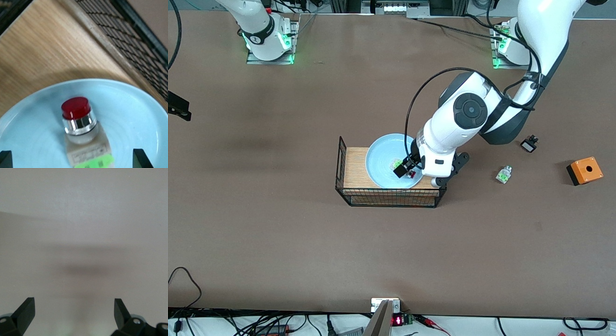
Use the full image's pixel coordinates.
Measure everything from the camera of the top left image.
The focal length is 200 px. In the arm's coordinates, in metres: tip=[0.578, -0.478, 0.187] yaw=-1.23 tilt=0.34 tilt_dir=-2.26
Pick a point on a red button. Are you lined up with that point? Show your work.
Red button: pixel (82, 141)
Going straight down, the gripper lands at: (73, 153)
Offset right in the image ≈ 0.008 m
Offset up in the image ≈ 0.008 m
Image right, in the arm's axes = (cos(yaw), sin(yaw)) = (cos(-1.23), sin(-1.23)) = (0.334, -0.942)
Image up, in the arm's axes = (-sin(yaw), cos(yaw)) = (0.942, 0.334)
Move = offset right × image right + offset up × image up = 0.008 × (0.334, -0.942) + 0.008 × (0.942, 0.334) = (0.010, -0.005) m
Target = tip + move = (0.578, -0.478) + (0.010, -0.005) = (0.588, -0.483) m
Length of the move = √(0.010² + (-0.005)²) = 0.011 m
Lined up (within 0.02 m)? 0.011 < 0.02, so yes
